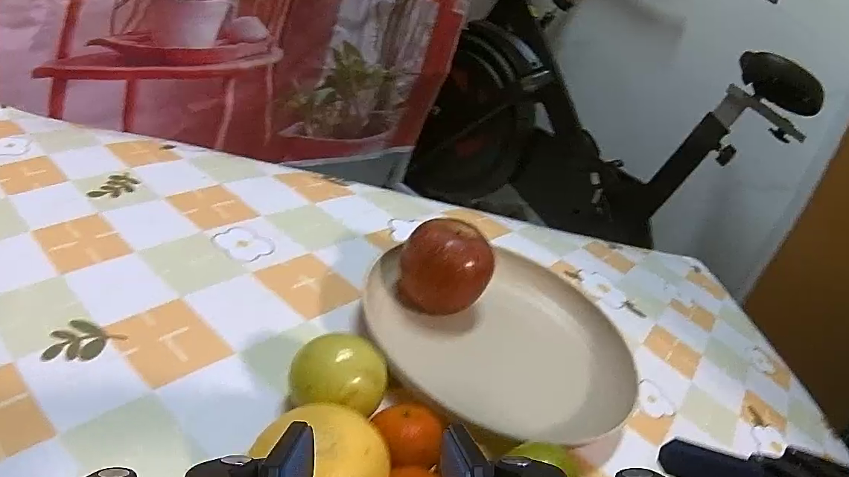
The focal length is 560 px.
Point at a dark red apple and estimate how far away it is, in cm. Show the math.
Pixel: (447, 260)
Endpoints: (445, 314), (448, 218)
Size in pixels = sqrt((448 - 445)^2 + (314 - 218)^2) = 96 px
Real size: about 6.2 cm
Distance from the camera = focal length * real size / size in pixels = 560 * 6.2 / 96 = 36.2 cm
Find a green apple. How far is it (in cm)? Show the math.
Pixel: (335, 367)
Endpoints: (291, 364), (386, 379)
Size in pixels = sqrt((386 - 291)^2 + (379 - 364)^2) = 96 px
Real size: about 4.6 cm
Distance from the camera = focal length * real size / size in pixels = 560 * 4.6 / 96 = 26.8 cm
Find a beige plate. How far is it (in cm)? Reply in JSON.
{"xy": [534, 365], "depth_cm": 36.2}
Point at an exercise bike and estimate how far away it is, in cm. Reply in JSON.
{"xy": [484, 143], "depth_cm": 137.0}
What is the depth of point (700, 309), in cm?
52.4
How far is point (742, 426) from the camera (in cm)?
37.8
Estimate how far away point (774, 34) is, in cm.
100.3
